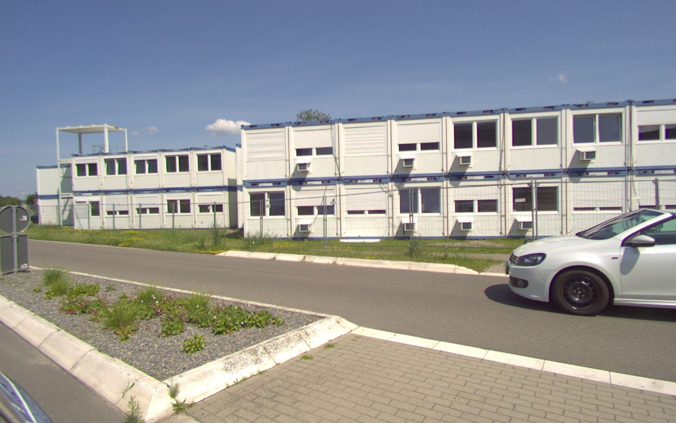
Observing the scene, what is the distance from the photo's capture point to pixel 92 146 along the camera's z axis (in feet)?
105

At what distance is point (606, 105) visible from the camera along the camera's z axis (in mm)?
16325

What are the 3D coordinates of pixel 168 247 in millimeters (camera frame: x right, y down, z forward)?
(-5971, 1230, 13473)

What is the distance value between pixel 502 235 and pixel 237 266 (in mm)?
12353

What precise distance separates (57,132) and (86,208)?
9.45 metres

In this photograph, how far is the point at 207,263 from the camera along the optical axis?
1027 cm

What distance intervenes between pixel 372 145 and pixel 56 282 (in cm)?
1362

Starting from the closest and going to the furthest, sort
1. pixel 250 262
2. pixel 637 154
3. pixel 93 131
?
1. pixel 250 262
2. pixel 637 154
3. pixel 93 131

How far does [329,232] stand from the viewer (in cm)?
1843

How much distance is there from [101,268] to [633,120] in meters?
20.0

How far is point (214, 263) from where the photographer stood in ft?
33.3

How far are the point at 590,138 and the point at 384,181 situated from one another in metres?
10.7

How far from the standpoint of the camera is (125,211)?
90.4ft

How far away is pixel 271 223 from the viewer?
18.9 m

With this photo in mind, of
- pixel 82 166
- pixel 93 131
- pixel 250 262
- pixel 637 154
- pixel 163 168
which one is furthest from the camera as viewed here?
pixel 93 131

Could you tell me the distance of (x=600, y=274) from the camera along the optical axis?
516 cm

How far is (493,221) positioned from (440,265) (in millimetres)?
9850

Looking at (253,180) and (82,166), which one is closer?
(253,180)

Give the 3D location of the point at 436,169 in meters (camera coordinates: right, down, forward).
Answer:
(4.43, -1.83, 17.56)

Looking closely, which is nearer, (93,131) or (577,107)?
(577,107)

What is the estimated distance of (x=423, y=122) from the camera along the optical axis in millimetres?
17554

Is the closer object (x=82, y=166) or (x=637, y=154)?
(x=637, y=154)

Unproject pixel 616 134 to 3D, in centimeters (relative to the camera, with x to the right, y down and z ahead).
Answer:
(1214, -324, 1718)
